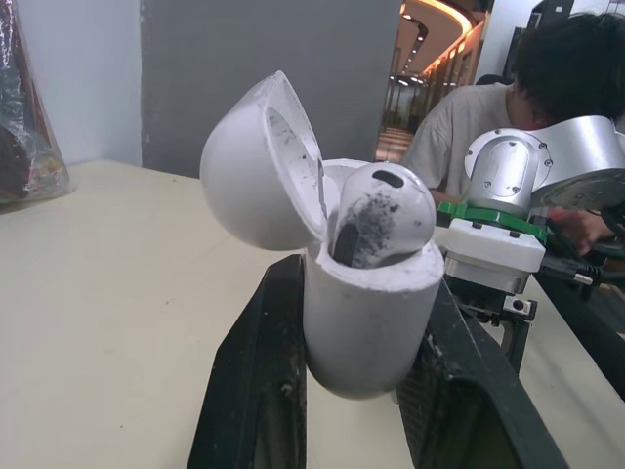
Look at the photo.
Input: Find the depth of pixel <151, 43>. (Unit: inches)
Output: 29.6 in
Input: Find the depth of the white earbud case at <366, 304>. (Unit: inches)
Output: 2.2 in
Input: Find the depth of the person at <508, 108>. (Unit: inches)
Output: 34.4 in
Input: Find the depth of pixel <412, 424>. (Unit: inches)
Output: 2.7 in
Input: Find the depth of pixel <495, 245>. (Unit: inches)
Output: 7.9 in
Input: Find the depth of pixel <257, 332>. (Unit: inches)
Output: 2.5 in
